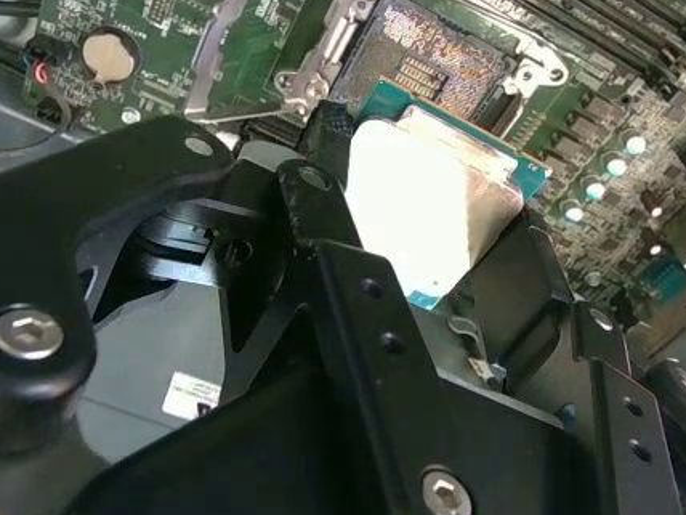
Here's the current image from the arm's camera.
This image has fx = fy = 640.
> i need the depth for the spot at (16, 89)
That's 27.7 centimeters.
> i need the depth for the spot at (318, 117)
That's 13.7 centimeters.
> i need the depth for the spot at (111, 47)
That's 24.8 centimeters.
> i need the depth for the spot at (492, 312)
That's 14.1 centimeters.
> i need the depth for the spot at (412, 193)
That's 14.0 centimeters.
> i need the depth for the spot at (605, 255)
That's 30.1 centimeters.
